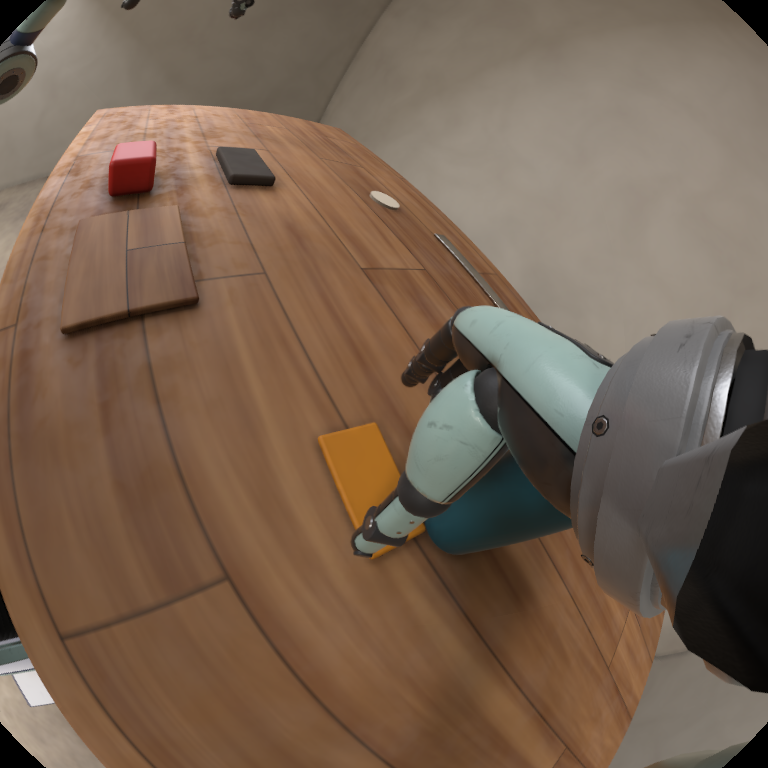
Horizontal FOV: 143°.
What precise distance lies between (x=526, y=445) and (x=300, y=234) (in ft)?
1.145

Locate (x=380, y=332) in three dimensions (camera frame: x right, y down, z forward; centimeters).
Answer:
(-0.3, -5.0, 29.7)

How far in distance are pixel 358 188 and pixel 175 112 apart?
53.9 centimetres

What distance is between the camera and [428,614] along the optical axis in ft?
0.555

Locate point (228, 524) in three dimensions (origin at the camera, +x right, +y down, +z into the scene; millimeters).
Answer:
(-89, 80, 148)

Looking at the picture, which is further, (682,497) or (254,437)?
(254,437)

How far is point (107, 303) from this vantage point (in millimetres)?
160

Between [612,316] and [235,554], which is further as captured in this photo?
[612,316]

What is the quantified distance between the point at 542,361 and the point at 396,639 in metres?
0.190

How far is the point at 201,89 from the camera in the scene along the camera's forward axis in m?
1.173

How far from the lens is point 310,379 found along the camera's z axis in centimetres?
22.9

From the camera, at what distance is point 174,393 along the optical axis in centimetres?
16.9

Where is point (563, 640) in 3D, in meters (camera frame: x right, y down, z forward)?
(0.180, 0.258, 0.195)

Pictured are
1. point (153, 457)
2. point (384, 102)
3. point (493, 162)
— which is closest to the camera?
point (153, 457)

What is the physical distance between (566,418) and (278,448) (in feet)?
0.567

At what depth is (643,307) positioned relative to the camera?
0.919 meters

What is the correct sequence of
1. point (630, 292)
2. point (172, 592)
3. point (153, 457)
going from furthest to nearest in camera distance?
point (630, 292) → point (153, 457) → point (172, 592)

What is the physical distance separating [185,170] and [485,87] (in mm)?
1670

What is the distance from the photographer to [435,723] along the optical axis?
11.7 centimetres

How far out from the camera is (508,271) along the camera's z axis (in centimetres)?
134.0

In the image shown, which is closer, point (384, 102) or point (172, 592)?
point (172, 592)

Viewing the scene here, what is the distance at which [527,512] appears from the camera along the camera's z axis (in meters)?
0.138

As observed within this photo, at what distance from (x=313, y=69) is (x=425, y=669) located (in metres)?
3.006
